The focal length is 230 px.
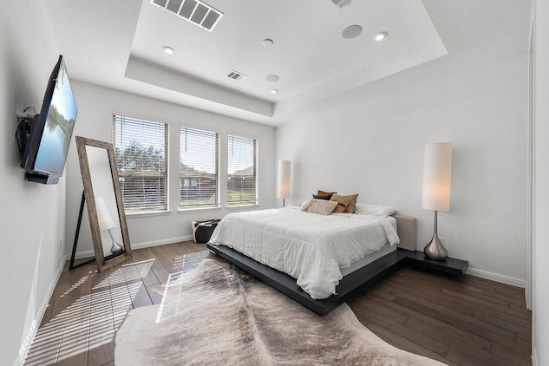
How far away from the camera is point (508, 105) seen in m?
2.77

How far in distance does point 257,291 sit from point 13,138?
7.38ft

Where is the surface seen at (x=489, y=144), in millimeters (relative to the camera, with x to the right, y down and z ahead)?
(2734, -489, 2889)

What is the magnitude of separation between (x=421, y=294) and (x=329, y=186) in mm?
2601

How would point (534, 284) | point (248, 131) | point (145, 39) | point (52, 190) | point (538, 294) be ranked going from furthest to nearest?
point (248, 131), point (145, 39), point (52, 190), point (534, 284), point (538, 294)

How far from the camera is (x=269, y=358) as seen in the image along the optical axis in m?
1.50

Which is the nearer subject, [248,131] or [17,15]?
[17,15]

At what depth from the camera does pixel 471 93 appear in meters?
3.04

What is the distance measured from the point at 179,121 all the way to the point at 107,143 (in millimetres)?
1342

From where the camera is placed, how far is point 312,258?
2192 millimetres

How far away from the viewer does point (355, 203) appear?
12.4 feet

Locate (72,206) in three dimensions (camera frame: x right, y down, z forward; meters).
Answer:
(-3.06, 0.36, 3.40)

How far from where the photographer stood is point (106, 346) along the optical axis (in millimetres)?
1643

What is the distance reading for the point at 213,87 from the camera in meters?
4.15

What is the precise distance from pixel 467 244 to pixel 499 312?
1109mm

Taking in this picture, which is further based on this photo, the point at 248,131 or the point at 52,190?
the point at 248,131

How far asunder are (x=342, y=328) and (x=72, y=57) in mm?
4171

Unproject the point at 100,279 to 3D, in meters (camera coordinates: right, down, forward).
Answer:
(-2.11, 1.17, 2.71)

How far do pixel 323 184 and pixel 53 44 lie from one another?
4417 mm

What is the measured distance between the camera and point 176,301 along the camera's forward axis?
224 cm

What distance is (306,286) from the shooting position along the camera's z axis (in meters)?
2.09

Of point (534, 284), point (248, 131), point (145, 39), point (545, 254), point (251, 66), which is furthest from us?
point (248, 131)

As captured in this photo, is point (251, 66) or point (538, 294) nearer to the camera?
point (538, 294)
